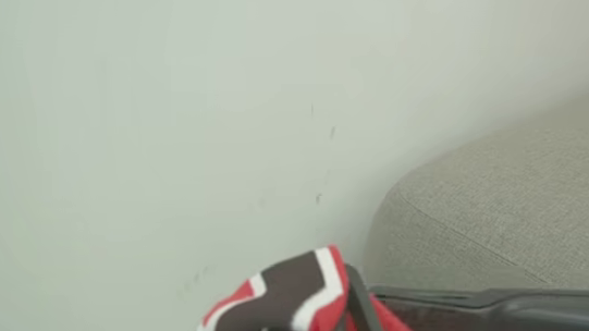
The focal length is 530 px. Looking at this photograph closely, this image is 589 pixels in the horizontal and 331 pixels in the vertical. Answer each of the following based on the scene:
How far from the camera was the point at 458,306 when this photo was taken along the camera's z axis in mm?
131

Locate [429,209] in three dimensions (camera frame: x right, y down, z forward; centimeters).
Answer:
(15.5, 5.0, 58.9)

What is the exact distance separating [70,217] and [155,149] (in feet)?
0.40

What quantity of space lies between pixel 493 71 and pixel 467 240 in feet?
1.43

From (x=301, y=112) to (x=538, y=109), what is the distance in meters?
0.52

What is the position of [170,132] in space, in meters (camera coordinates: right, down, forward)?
(-0.140, -0.036, 0.620)

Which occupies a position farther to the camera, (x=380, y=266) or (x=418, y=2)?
(x=418, y=2)

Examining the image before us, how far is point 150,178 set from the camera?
2.039 ft

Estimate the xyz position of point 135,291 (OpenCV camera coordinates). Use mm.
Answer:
(-200, 159, 653)

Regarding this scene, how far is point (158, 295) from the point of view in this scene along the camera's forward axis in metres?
0.67

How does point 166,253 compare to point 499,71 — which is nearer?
point 166,253

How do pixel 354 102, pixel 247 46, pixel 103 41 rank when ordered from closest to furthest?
pixel 103 41, pixel 247 46, pixel 354 102

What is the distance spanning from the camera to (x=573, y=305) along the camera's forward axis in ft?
0.41

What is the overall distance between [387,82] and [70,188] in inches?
17.43

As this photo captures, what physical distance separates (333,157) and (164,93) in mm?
258

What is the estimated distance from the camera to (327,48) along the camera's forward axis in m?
0.70

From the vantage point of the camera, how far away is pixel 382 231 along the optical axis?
635 millimetres

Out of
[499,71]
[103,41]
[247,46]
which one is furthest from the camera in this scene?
[499,71]

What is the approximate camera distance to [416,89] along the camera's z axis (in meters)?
0.80

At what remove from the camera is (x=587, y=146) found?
618 mm

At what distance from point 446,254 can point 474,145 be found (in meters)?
0.19

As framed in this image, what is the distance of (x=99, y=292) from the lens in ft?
2.06

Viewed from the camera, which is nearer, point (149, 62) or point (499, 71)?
point (149, 62)
